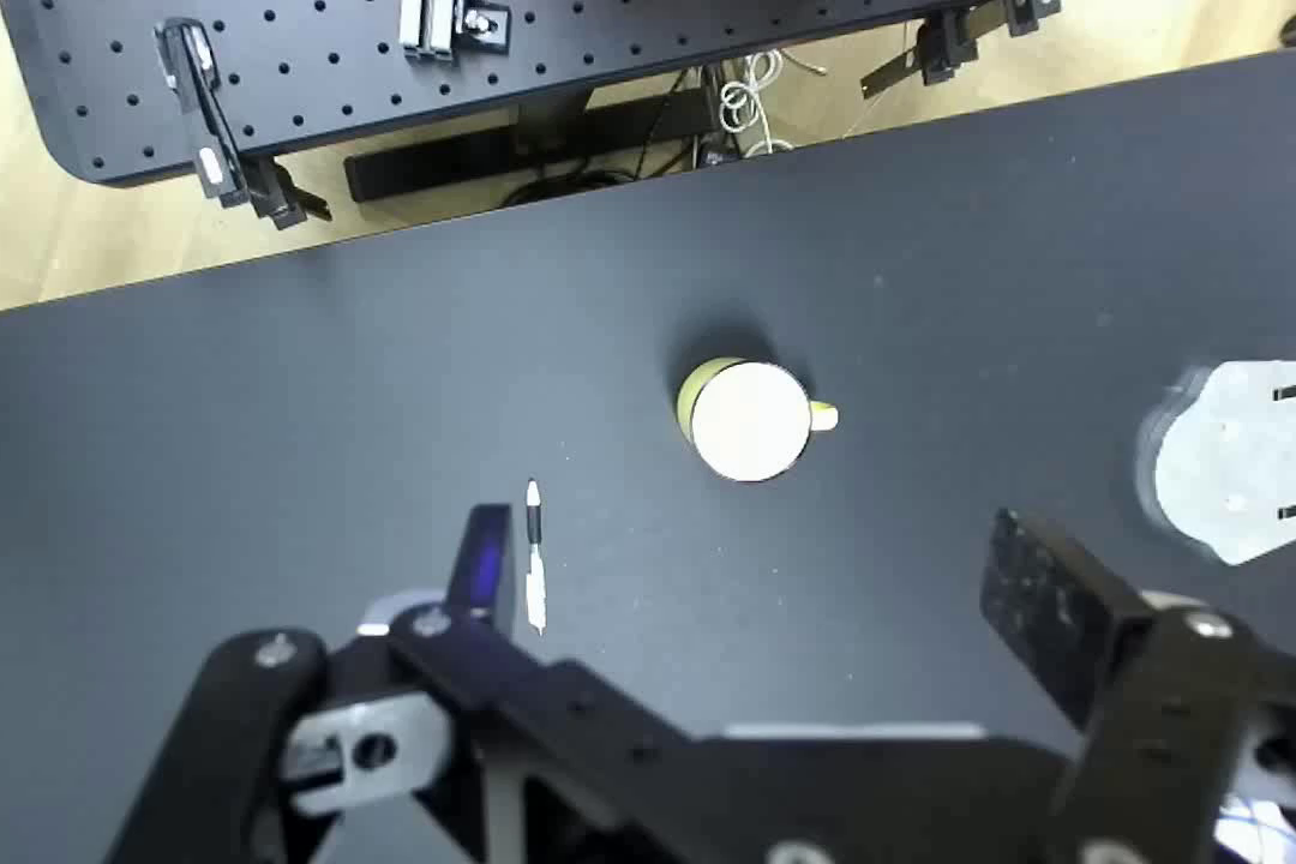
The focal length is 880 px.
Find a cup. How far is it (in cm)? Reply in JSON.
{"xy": [748, 412], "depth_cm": 66.8}
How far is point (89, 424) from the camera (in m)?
0.71
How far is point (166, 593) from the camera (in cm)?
74.2
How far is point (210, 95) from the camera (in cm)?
52.2
